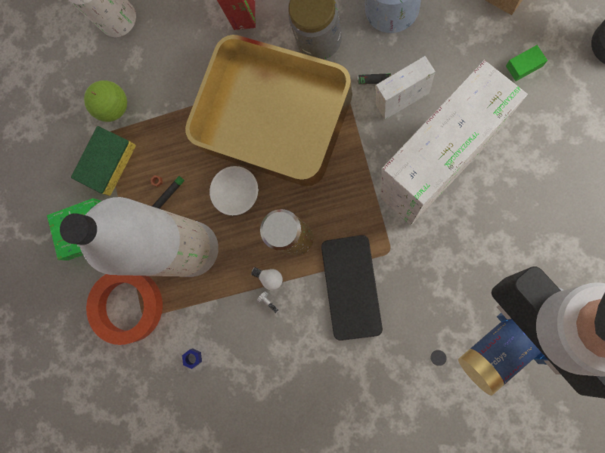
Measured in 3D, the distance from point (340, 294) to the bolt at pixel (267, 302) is 11.1 cm.
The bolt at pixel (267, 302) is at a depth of 75.0 cm.
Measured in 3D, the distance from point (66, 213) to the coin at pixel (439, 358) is 61.5 cm.
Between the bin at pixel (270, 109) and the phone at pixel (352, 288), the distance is 30.8 cm.
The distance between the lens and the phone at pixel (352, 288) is 73.8 cm.
